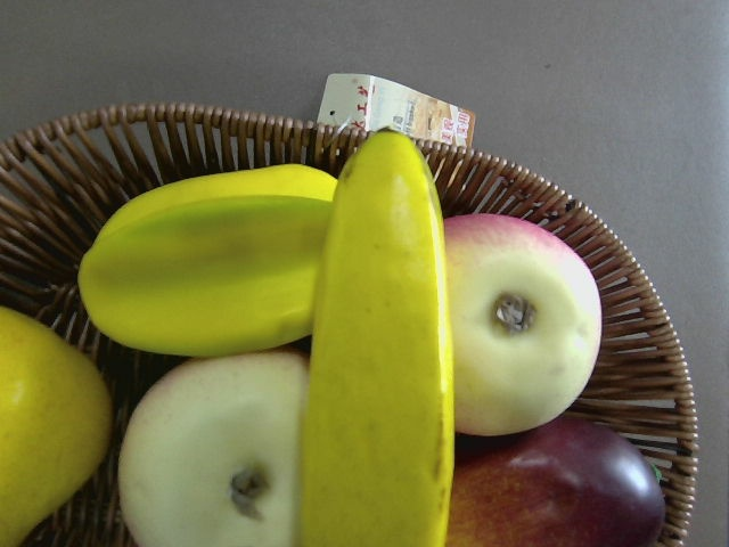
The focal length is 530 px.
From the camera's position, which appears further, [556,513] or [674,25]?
[674,25]

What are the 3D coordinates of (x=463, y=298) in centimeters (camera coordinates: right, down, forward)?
(3.0, 0.8, 16.3)

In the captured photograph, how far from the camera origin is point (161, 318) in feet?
0.542

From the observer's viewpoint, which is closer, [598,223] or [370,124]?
[598,223]

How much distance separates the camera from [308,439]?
0.135 metres

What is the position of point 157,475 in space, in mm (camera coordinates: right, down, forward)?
(-60, 58, 151)

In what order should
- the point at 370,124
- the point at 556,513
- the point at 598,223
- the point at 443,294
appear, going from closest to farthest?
the point at 443,294 < the point at 556,513 < the point at 598,223 < the point at 370,124

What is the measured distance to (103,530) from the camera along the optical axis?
21.0cm

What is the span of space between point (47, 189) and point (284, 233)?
0.096 meters

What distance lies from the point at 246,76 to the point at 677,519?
0.851 ft

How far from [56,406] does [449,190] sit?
0.516ft

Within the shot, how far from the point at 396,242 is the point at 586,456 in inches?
4.41

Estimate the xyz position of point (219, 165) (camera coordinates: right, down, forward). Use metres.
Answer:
(-0.057, -0.041, 0.205)

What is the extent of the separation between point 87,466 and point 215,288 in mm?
73

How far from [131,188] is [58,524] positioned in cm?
13.6

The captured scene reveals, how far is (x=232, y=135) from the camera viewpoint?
195mm

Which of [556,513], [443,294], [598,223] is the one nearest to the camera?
[443,294]

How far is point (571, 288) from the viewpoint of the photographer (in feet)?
0.551

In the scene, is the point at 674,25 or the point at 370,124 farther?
the point at 674,25

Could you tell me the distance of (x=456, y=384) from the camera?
165mm

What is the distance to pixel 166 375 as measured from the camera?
17.1cm

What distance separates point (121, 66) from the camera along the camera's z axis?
0.763ft

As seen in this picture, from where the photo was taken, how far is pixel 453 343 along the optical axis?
162 millimetres
